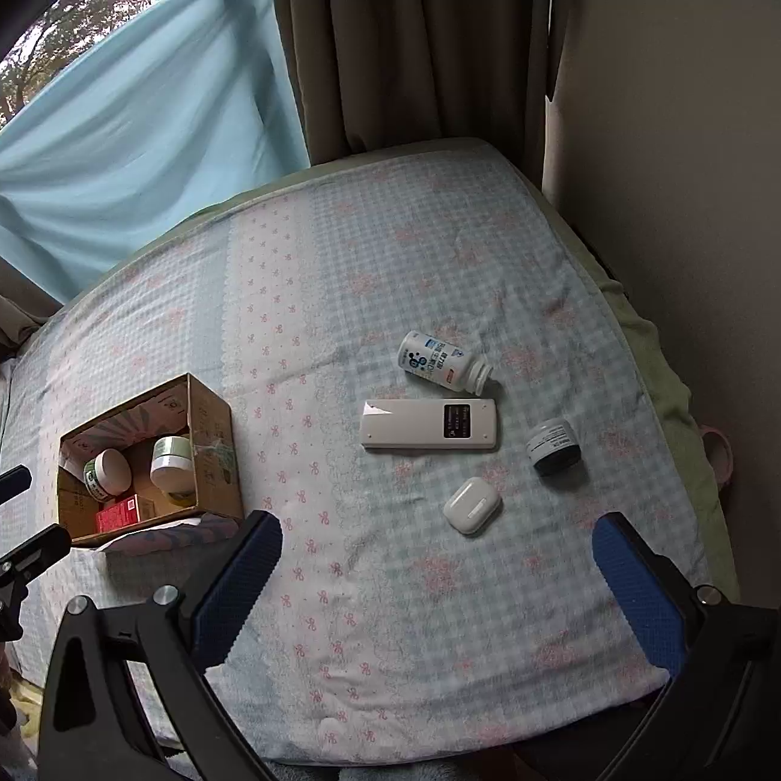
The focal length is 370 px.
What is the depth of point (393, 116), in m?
0.637
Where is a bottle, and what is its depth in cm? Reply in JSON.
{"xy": [426, 356], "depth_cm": 41.4}
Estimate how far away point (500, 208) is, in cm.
55.4
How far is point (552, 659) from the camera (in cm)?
30.7
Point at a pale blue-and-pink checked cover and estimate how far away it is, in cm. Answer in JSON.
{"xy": [392, 638], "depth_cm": 33.6}
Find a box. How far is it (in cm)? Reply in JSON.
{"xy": [182, 405], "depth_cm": 40.5}
